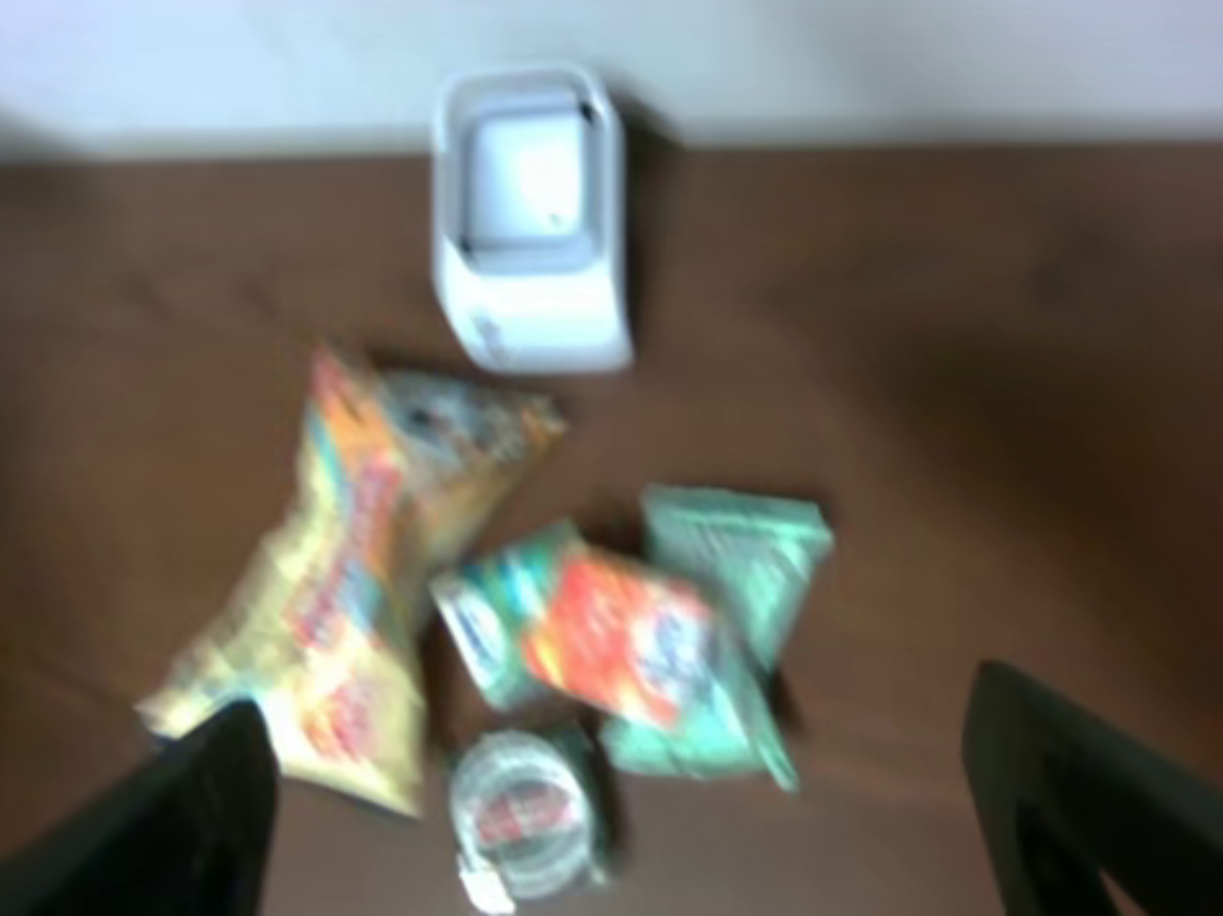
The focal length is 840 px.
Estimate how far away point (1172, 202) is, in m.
0.421
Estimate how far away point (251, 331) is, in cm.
49.8
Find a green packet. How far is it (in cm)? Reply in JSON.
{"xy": [744, 543], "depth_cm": 37.0}
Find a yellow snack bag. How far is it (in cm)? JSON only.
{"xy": [424, 442], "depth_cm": 37.5}
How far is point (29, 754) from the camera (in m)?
0.431
